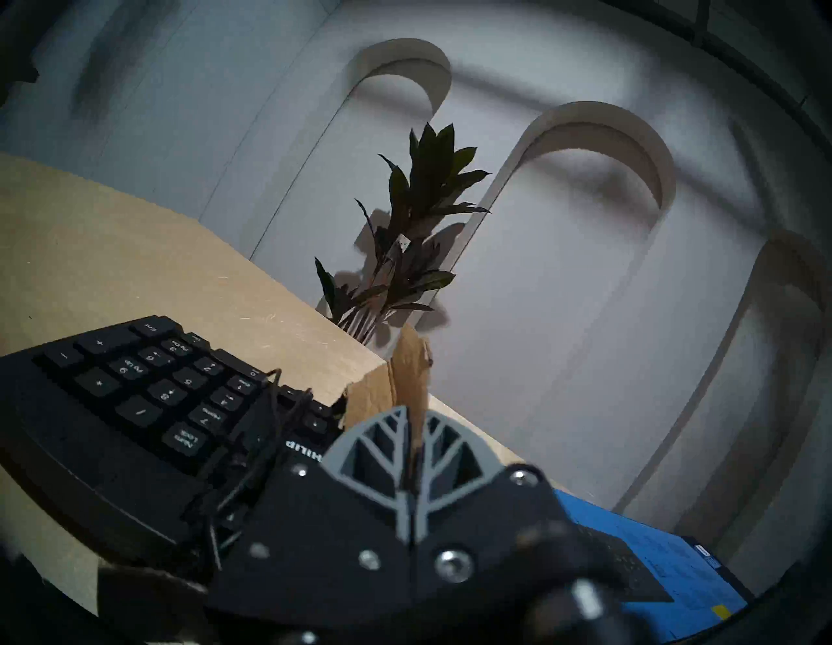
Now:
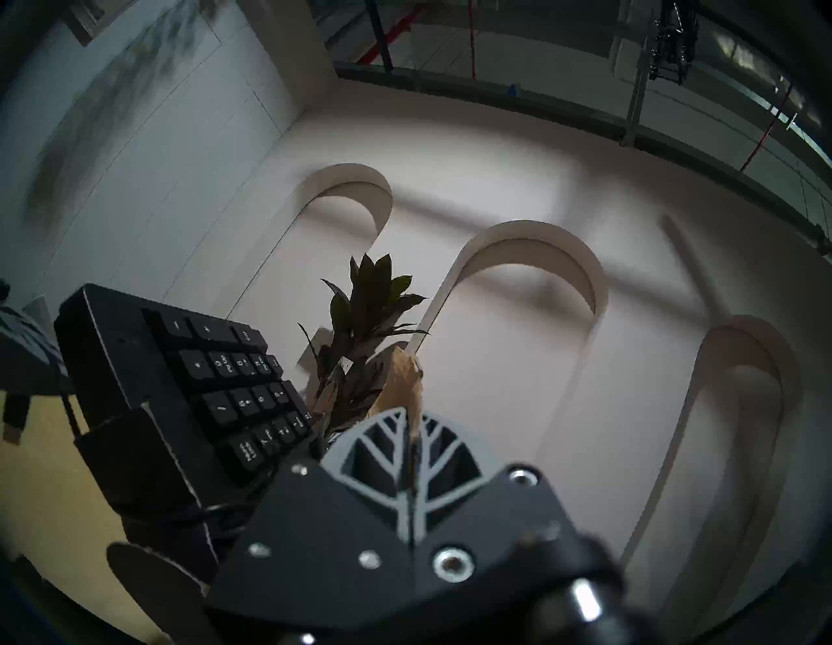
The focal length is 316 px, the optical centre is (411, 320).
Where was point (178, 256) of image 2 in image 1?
[228, 143]
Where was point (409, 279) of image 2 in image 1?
[472, 151]
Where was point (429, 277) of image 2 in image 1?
[490, 156]
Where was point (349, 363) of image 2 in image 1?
[406, 242]
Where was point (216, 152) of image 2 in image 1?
[264, 34]
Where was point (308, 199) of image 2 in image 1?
[358, 78]
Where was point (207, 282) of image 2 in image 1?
[259, 167]
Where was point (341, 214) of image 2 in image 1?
[394, 94]
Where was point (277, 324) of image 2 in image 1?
[330, 209]
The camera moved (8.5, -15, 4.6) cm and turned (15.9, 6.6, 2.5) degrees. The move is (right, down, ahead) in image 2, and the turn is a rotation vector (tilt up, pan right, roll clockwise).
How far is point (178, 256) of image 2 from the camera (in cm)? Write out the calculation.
In image 1: (228, 143)
Lens distortion: too large to triangulate
Depth by eye ≈ 201.8 cm
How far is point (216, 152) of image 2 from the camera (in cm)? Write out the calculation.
In image 1: (264, 34)
Lens distortion: too large to triangulate
Depth by eye ≈ 191.2 cm
